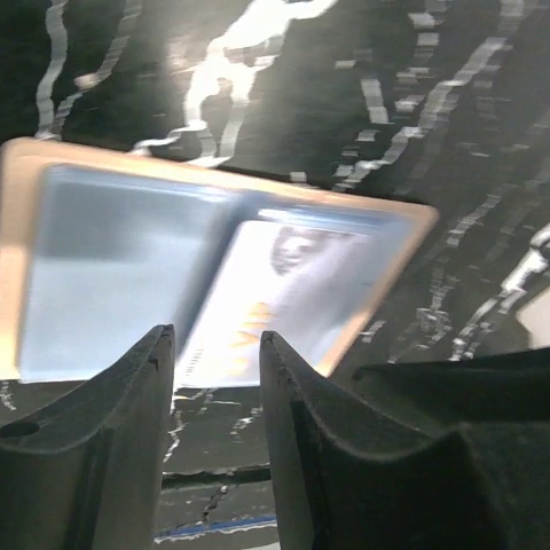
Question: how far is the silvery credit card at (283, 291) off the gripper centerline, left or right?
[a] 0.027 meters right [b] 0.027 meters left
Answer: [a]

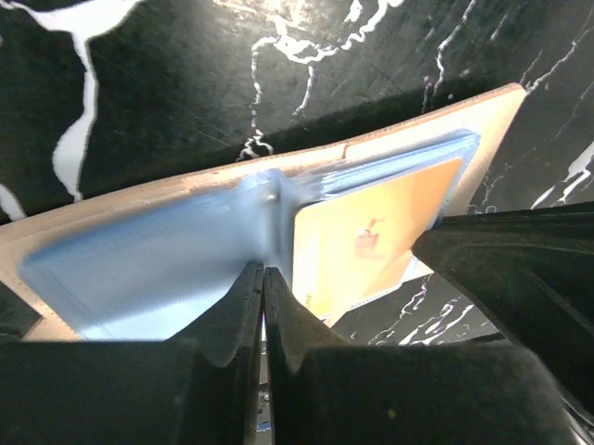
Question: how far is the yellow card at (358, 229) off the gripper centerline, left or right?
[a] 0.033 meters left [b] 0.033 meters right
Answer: [b]

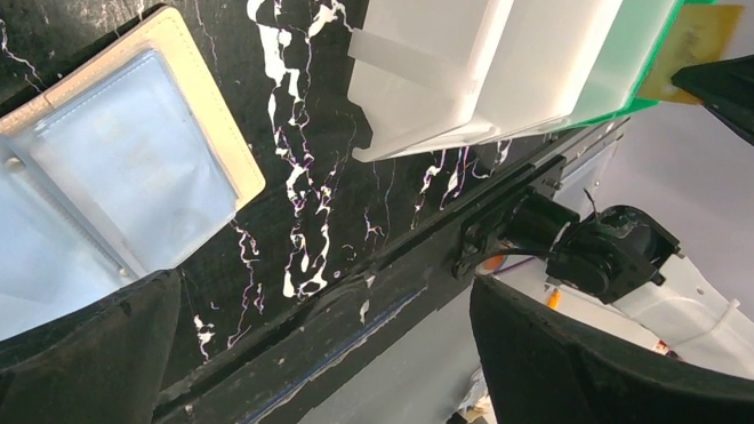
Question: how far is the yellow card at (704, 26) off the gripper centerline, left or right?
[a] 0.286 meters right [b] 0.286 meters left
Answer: [a]

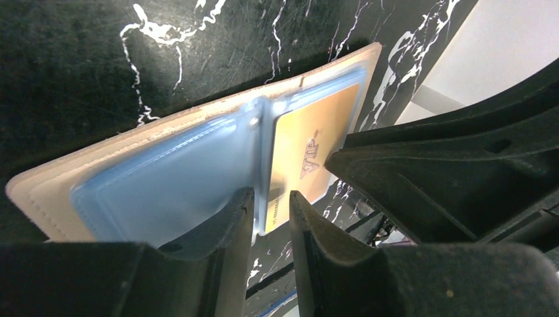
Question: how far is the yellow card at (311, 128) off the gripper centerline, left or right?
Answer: 0.020 meters right.

